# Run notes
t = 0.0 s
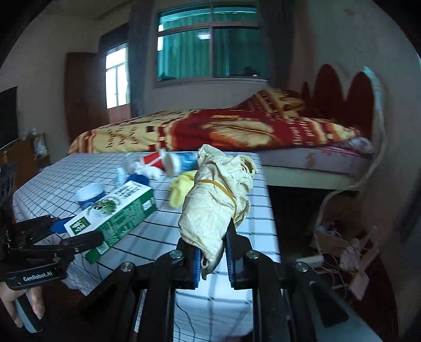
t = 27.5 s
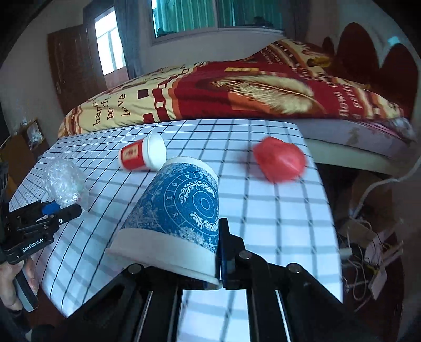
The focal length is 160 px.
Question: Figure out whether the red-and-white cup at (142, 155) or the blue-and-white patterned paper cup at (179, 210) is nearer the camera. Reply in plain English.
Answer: Going with the blue-and-white patterned paper cup.

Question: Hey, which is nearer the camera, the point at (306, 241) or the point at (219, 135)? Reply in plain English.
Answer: That would be the point at (306, 241).

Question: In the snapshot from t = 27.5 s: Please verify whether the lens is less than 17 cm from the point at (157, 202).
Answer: yes

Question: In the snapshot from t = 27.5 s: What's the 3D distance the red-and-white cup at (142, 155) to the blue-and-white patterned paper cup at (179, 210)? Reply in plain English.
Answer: Roughly 21.6 cm in a straight line.

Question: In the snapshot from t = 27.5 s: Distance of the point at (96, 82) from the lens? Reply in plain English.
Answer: 173.3 cm.

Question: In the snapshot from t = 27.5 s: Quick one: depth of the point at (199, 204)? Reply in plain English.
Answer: I'd estimate 9.2 cm.

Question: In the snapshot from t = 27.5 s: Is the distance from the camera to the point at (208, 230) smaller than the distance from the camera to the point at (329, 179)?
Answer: yes

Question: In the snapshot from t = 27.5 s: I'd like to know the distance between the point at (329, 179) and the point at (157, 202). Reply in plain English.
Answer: It's about 101.7 cm.

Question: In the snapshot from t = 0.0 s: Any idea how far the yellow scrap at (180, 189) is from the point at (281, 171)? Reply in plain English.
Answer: It's about 53.8 cm.

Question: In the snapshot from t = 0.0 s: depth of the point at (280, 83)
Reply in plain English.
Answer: It's roughly 162.3 cm from the lens.

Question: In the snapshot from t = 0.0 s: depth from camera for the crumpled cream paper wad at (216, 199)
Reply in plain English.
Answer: Roughly 11.4 cm.

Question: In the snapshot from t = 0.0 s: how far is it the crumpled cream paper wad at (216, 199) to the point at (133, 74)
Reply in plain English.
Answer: They're about 247.8 cm apart.

